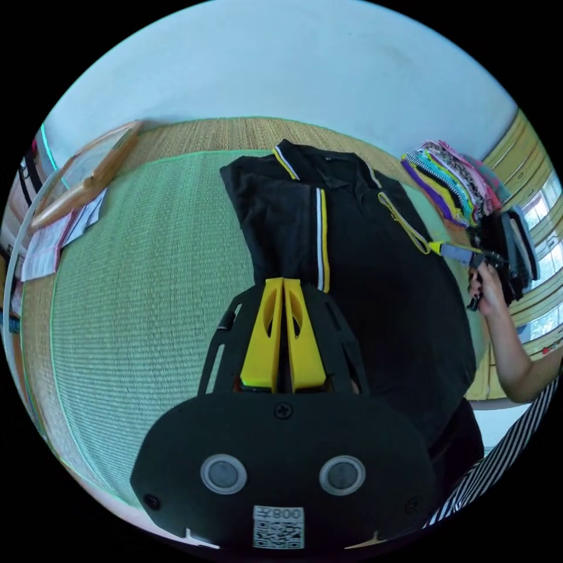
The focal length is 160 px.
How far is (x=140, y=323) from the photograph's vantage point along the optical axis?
153 mm

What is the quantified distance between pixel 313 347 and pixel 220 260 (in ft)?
0.571

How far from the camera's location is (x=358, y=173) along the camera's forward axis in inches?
13.34

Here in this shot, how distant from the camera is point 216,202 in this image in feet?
0.753

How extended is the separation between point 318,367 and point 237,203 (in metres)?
0.238

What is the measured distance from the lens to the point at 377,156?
1.541 feet

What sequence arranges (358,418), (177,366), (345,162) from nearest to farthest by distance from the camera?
(358,418), (177,366), (345,162)

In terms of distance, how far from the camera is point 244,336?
7.9cm

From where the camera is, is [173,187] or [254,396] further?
[173,187]

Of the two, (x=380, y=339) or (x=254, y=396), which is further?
(x=380, y=339)

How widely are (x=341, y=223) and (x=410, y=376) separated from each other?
0.957 ft

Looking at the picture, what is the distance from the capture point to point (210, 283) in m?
0.192

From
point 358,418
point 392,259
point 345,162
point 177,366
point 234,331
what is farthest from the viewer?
point 345,162

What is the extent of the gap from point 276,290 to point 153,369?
18.2 centimetres

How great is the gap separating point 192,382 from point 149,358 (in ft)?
0.200

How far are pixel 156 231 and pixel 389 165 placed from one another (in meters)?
0.778

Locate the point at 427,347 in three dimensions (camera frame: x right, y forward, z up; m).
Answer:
(0.269, 0.228, -0.116)

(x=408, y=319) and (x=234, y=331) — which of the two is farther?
(x=408, y=319)

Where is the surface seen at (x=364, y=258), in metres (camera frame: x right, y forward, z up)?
(0.132, 0.255, 0.045)

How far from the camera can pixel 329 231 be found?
253 millimetres

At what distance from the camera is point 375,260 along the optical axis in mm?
261

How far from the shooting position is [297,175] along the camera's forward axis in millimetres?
272

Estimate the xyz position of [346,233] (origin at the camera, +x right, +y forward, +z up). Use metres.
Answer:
(0.104, 0.262, 0.090)
